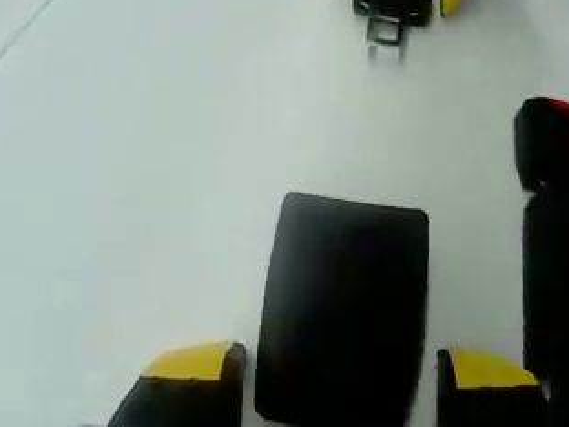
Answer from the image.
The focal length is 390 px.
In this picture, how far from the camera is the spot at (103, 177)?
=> About 6.8 in
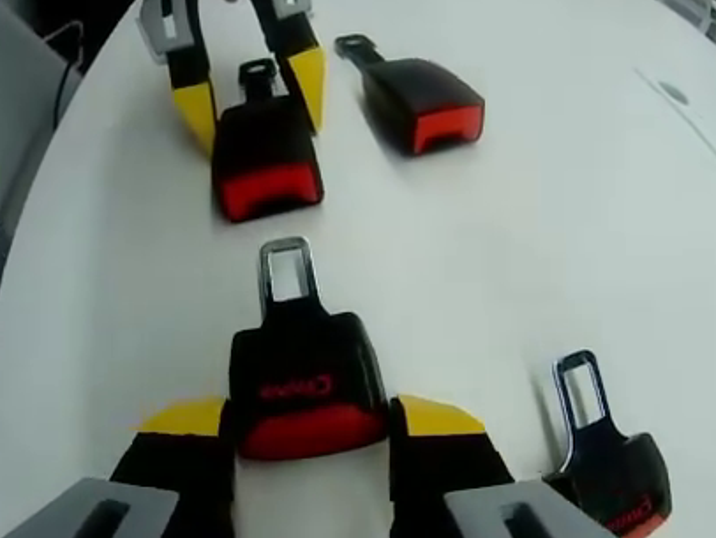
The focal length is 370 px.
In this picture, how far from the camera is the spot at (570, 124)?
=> About 8.4 in
